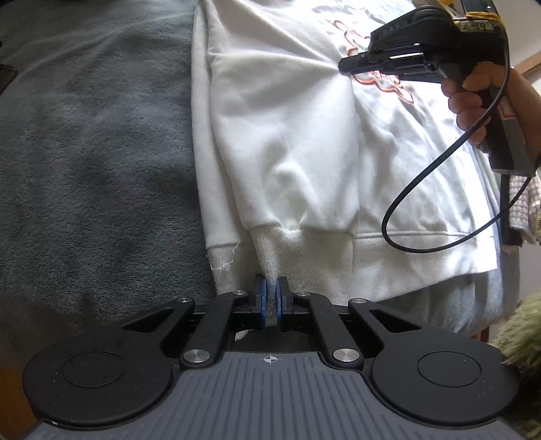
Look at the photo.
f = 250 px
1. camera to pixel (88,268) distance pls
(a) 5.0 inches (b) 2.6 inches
(a) 5.0 inches
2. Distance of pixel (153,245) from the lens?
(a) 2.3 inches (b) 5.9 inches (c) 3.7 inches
(b) 5.9 inches
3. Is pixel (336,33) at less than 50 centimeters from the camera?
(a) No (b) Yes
(b) Yes
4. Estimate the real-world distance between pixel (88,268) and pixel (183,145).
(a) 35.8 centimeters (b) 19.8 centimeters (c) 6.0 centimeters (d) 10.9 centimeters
(d) 10.9 centimeters
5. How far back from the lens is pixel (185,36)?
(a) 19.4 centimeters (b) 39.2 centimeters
(a) 19.4 centimeters
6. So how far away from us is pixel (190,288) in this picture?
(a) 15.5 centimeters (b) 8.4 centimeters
(a) 15.5 centimeters
